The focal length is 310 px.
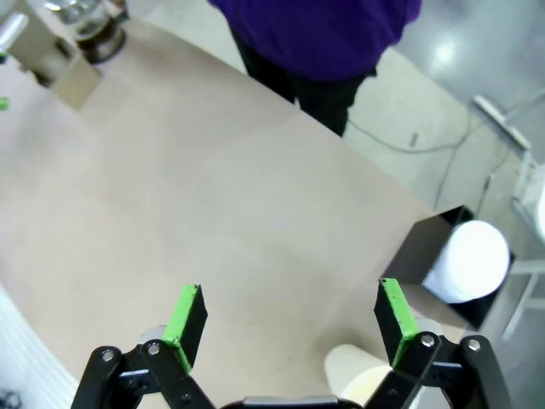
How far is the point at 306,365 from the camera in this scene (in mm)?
417

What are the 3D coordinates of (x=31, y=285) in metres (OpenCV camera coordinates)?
(-0.436, 0.133, 0.426)

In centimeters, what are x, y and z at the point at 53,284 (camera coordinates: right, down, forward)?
(-37.7, 12.5, 42.9)

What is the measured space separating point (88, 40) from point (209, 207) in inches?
15.31

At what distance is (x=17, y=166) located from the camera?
1.506 ft

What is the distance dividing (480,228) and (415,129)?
4.115 feet

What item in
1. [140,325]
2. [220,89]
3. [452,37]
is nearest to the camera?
[140,325]

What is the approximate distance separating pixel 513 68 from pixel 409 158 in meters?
1.251

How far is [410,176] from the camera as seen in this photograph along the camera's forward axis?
53.36 inches

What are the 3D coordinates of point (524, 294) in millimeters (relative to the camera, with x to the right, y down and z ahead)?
(1358, 449, 1233)

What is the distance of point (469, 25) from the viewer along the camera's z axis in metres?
1.542

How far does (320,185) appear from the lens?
462 mm

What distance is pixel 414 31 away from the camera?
150.3cm

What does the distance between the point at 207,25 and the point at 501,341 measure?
2341 mm

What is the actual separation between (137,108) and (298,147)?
282mm

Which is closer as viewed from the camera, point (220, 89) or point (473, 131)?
point (220, 89)

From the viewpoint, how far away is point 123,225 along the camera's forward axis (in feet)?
1.467

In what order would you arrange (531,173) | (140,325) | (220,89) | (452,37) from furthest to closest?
(452,37) > (531,173) > (220,89) > (140,325)

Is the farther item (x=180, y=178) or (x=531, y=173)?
(x=531, y=173)

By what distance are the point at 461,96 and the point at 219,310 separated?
1714 mm

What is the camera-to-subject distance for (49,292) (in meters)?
0.426

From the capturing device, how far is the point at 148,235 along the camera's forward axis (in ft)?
1.462

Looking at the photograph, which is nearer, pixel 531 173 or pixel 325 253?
pixel 325 253
